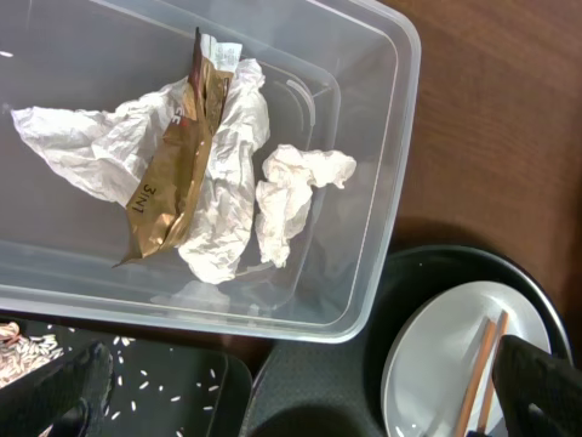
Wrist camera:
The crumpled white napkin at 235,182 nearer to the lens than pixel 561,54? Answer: Yep
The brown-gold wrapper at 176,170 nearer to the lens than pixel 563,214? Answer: Yep
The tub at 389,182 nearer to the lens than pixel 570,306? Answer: Yep
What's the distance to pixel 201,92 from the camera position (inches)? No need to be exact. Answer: 10
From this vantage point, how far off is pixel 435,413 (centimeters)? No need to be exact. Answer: 35
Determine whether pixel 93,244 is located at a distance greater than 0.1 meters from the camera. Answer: Yep
